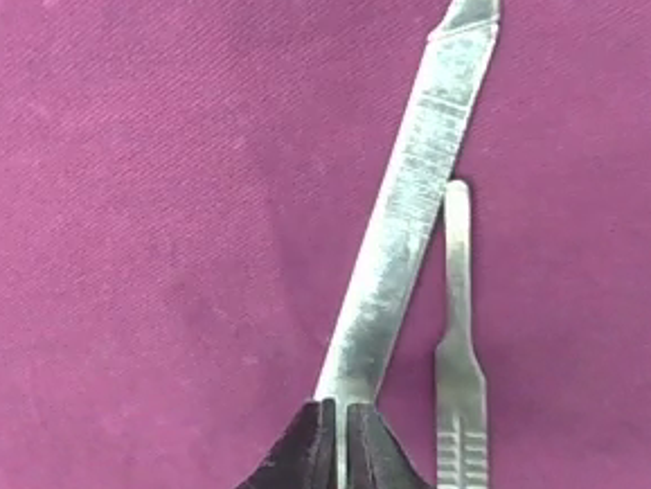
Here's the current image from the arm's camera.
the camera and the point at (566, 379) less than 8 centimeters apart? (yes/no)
no
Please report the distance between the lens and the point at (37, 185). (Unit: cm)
15.4 centimeters
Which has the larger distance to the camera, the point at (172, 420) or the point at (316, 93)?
the point at (172, 420)
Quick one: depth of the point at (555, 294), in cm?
14.5 centimeters
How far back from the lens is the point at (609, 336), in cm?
14.6 centimeters
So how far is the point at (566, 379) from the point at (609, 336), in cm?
1.1 centimeters
